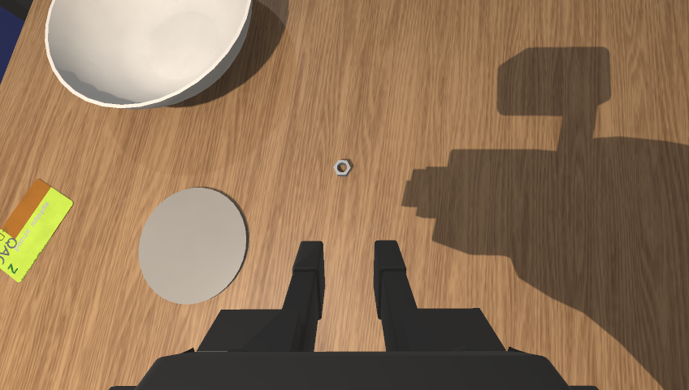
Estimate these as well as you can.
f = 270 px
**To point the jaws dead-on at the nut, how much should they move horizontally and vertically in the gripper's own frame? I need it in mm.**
left: 6, up: 3

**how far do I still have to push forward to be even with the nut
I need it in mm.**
143

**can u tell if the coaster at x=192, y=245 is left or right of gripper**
left

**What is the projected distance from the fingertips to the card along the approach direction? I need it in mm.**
144

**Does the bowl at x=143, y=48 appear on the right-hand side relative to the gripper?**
no

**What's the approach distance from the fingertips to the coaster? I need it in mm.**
118

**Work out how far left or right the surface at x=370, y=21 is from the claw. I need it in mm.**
right: 21

